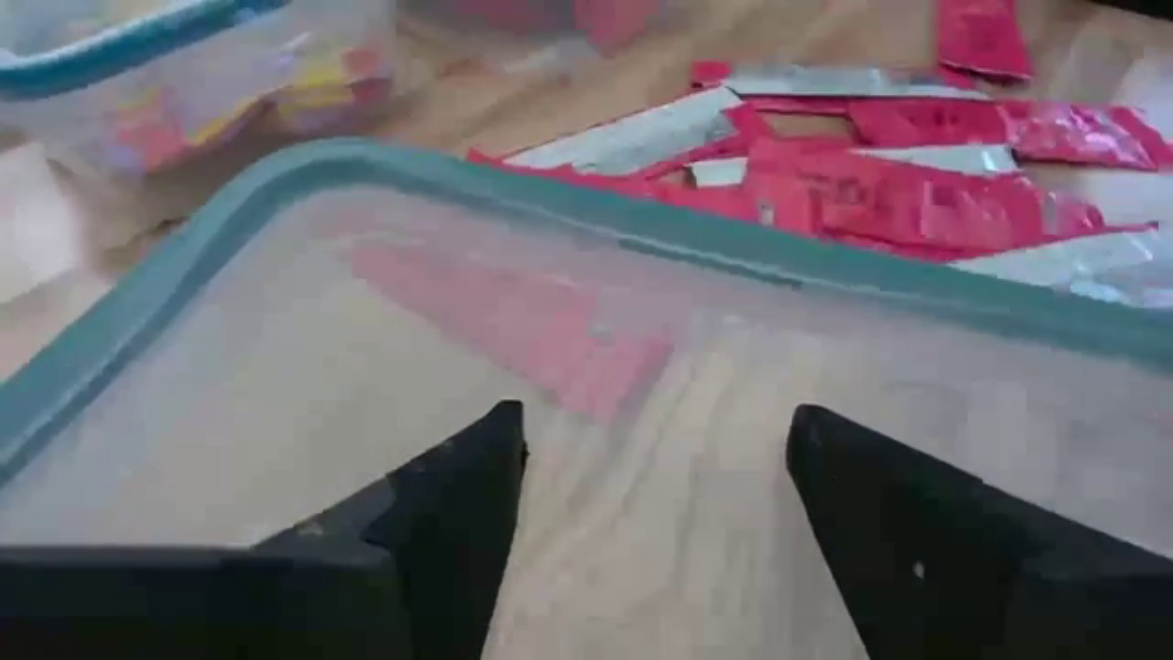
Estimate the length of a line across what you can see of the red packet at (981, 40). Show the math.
Actual size ≈ 3.4 cm
Opposite edges: (939, 40), (1023, 40)
Size in pixels = 1023 − 939 = 84 px
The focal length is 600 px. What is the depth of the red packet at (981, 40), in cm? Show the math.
Depth = focal length × actual size ÷ size in pixels = 600 × 3.4 ÷ 84 = 24.3 cm
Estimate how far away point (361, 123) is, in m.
0.239
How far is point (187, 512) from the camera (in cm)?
15.3
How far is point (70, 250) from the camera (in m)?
0.206
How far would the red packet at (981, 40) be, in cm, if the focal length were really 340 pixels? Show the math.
Depth = focal length × actual size ÷ size in pixels = 340 × 3.4 ÷ 84 = 13.8 cm
